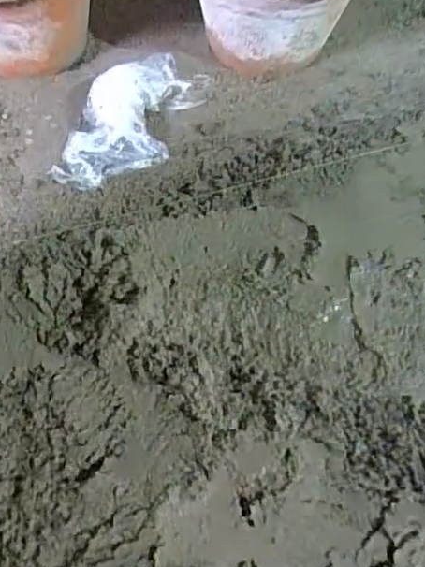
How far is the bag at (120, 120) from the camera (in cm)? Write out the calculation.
Edge pixels: (168, 52), (86, 189)
Actual size ≈ 19.7 cm
Apparent size = √((168 - 86)² + (189 - 52)²) = 160 px
Focal length ≈ 570 px
Distance = focal length · actual size / apparent size = 570 · 19.7 / 160 = 70.2 cm
